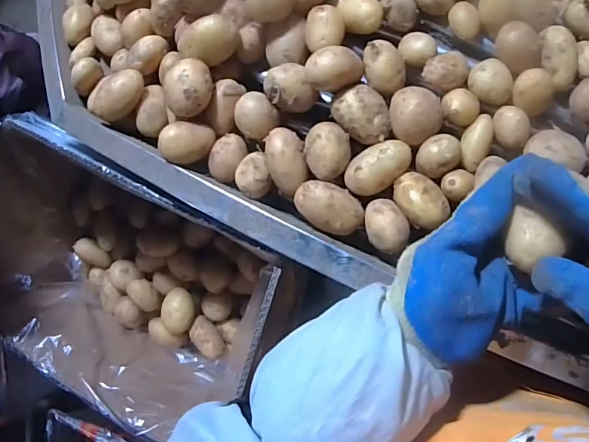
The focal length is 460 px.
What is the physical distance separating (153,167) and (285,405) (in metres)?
0.251

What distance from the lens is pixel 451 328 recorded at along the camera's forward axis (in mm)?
272

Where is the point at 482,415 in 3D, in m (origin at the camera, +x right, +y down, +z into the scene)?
(0.139, 0.153, 0.316)

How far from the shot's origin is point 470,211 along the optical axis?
0.277 m

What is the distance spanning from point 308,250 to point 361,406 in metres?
0.152

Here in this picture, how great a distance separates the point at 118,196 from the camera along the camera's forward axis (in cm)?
67.6

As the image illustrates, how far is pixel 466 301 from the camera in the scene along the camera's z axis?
266 mm

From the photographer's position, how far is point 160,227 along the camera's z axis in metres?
0.661

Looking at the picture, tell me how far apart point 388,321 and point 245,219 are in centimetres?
16.8

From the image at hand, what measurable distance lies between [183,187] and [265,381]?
0.195m

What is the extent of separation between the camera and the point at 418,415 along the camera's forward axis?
271 mm

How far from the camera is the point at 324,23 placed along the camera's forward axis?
39.3cm

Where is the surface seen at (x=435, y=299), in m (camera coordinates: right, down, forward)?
(0.083, 0.048, 0.266)

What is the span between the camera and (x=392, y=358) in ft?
0.852

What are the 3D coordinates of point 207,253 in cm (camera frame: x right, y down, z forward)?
(-12.7, 4.6, 66.4)

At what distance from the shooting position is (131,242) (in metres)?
0.685
